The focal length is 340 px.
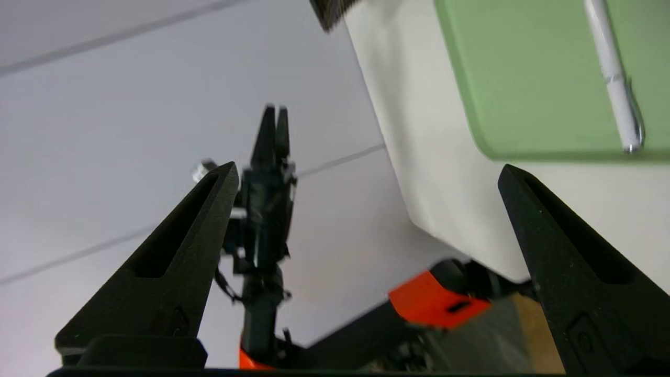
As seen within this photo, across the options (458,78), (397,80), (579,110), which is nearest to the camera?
(579,110)

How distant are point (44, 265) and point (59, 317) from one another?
128 millimetres

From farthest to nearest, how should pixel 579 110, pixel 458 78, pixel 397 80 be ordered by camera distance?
pixel 397 80
pixel 458 78
pixel 579 110

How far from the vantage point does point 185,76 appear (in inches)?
29.00

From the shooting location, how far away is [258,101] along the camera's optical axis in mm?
760

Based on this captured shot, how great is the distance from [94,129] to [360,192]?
60.3cm

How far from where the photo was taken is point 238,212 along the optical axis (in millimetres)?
455

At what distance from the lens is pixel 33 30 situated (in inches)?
27.01

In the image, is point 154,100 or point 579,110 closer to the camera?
point 579,110

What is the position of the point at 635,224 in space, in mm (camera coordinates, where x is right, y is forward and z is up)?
(202, 229, -23)

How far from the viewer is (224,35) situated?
733 mm

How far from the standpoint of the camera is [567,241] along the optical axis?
0.267ft

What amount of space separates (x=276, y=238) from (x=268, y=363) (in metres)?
0.20

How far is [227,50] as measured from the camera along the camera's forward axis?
2.421ft

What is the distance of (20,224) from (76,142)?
218 millimetres

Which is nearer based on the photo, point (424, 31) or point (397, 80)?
point (424, 31)

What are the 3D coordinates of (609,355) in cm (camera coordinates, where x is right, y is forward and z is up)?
(5.3, 6.5, -3.2)

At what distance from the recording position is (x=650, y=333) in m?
0.06

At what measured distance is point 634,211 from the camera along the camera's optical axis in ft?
0.74

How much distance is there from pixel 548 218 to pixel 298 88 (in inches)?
28.83

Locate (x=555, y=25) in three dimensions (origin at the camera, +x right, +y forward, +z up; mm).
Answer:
(152, 235, 115)

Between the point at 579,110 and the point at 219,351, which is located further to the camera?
the point at 219,351

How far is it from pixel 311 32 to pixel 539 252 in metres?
0.77
